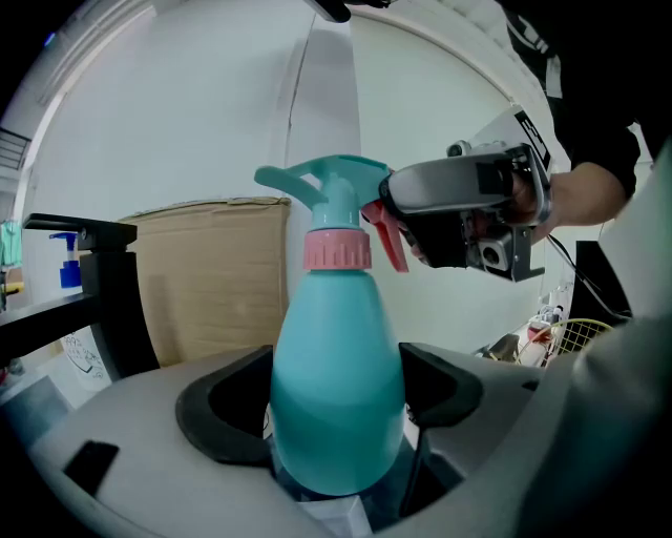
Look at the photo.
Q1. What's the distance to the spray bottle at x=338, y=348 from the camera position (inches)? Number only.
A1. 2.2

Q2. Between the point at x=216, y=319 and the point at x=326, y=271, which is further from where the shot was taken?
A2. point at x=216, y=319

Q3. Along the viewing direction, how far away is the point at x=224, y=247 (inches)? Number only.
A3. 6.0

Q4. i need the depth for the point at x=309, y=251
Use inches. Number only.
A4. 2.7

